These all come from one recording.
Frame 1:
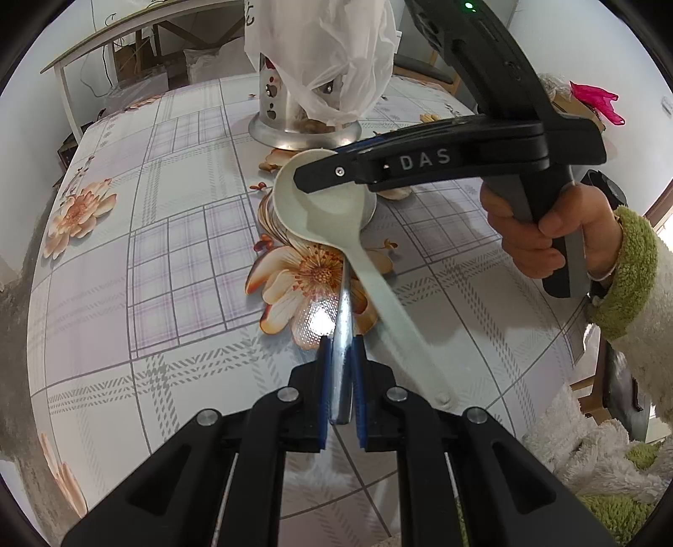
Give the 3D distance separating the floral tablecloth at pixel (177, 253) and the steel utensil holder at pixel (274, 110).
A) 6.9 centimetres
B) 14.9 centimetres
B) 14.9 centimetres
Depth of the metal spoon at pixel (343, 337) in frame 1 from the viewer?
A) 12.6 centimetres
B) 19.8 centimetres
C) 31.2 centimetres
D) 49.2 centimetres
A) 12.6 centimetres
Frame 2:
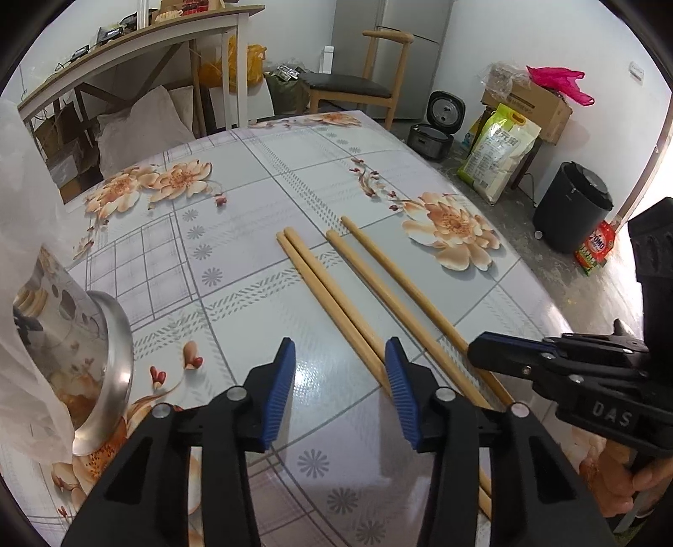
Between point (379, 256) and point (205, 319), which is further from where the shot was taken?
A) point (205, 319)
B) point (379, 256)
B) point (379, 256)
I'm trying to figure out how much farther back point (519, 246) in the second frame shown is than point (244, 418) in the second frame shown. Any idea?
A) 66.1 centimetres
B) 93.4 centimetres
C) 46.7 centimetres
B) 93.4 centimetres
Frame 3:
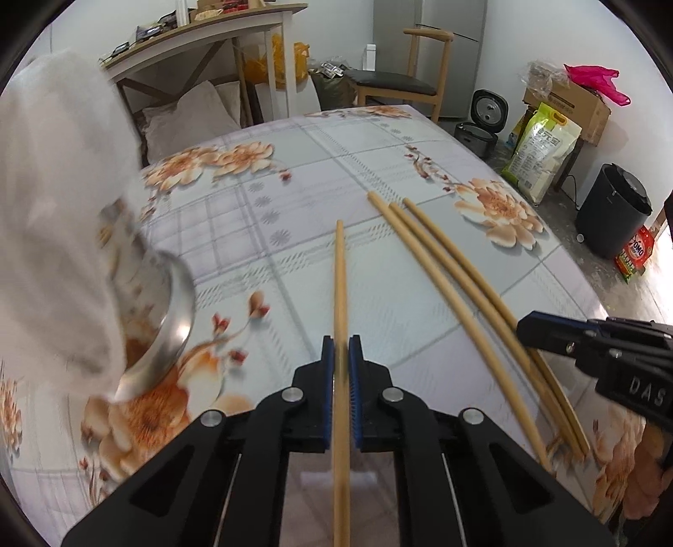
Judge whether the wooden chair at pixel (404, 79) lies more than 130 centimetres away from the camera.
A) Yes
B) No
B) No
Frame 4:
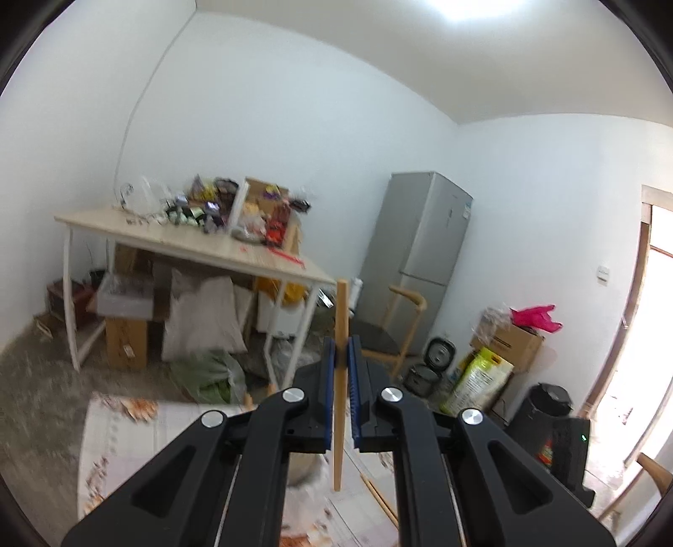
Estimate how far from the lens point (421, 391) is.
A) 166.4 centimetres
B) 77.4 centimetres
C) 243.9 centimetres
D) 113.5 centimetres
A) 166.4 centimetres
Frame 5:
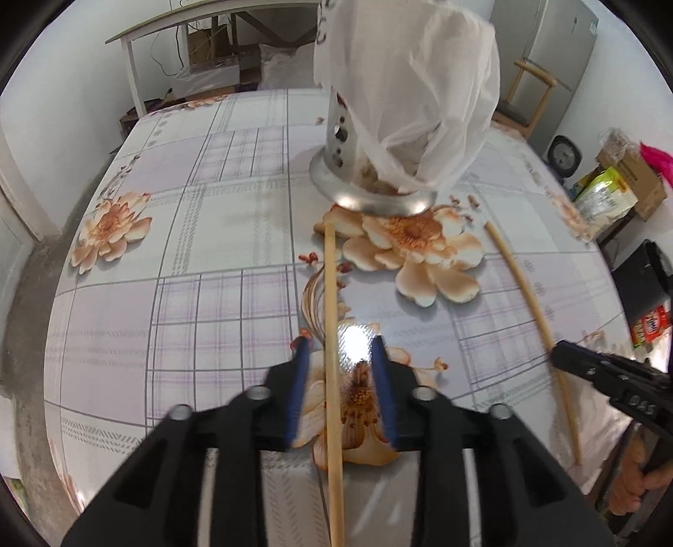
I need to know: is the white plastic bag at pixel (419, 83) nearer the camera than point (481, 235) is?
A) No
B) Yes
B) Yes
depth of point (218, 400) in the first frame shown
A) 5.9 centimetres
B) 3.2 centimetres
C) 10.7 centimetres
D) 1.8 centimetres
C) 10.7 centimetres
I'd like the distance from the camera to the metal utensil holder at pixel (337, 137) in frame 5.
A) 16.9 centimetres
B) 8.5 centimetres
A) 16.9 centimetres
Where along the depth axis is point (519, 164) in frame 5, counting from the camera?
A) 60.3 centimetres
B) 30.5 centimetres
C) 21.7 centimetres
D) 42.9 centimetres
B) 30.5 centimetres
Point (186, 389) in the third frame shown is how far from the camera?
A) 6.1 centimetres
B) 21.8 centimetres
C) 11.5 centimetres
C) 11.5 centimetres
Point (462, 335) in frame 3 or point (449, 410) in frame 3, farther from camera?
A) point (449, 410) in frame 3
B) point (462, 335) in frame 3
B) point (462, 335) in frame 3
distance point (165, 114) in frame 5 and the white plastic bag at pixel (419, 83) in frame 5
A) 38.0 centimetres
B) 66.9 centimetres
A) 38.0 centimetres
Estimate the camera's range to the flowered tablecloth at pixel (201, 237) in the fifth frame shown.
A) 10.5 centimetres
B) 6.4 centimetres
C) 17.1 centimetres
C) 17.1 centimetres
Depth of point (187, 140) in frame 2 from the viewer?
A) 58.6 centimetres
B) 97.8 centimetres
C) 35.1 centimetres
B) 97.8 centimetres
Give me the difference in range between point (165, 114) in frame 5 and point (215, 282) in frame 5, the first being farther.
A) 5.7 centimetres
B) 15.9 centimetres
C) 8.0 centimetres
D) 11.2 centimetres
D) 11.2 centimetres
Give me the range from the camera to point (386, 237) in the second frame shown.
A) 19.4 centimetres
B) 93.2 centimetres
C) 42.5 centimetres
A) 19.4 centimetres
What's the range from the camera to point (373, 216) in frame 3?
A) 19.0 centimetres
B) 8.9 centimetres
A) 19.0 centimetres
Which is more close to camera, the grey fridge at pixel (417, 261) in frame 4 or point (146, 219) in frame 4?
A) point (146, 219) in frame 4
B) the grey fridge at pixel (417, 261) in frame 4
A) point (146, 219) in frame 4
